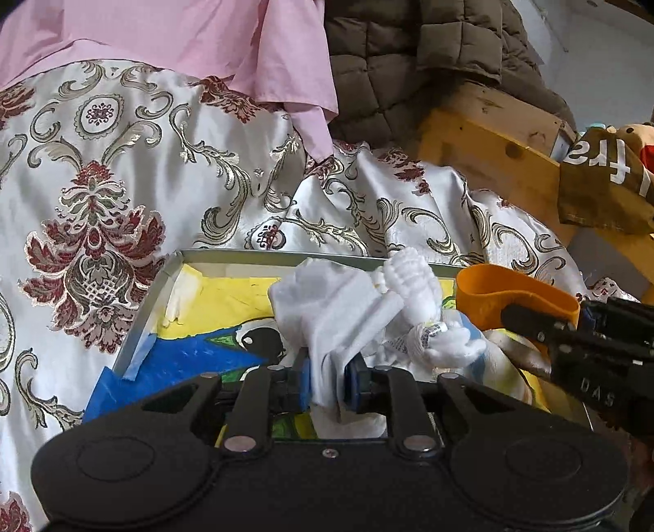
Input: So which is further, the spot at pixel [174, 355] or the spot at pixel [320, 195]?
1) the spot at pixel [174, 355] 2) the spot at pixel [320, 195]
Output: 2)
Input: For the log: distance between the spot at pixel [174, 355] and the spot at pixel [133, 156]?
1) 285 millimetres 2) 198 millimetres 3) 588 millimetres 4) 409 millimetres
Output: 2)
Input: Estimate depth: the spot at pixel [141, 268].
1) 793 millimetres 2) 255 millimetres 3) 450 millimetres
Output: 2)
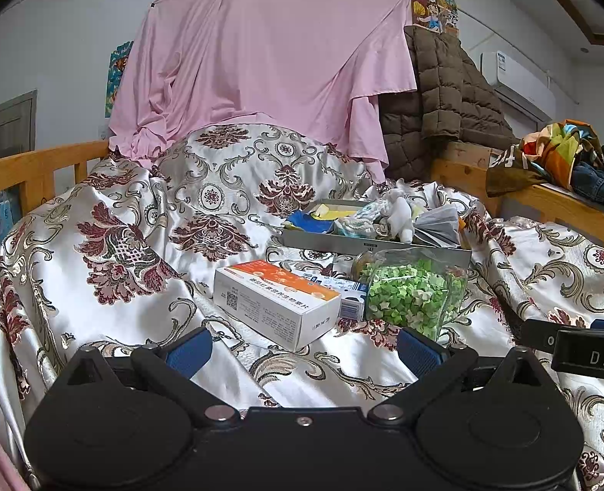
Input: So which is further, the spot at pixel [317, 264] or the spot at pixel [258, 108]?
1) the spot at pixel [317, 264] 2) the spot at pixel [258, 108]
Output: 2)
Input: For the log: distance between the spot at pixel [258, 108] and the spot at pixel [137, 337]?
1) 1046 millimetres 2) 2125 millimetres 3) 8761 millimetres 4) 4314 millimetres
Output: 1)
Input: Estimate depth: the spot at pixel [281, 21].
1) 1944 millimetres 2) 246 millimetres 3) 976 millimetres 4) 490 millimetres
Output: 3)
